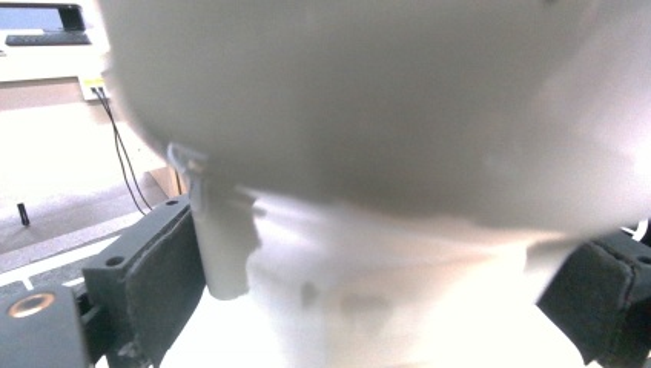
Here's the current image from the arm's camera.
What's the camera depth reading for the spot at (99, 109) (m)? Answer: It's about 1.29m away.
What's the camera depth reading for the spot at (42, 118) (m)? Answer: It's about 1.20m away.
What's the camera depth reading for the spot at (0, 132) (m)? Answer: It's about 1.16m away.
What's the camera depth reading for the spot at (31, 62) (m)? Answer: It's about 1.11m away.
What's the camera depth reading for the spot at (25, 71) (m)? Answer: It's about 1.11m away.
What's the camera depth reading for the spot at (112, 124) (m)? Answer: It's about 1.34m away.
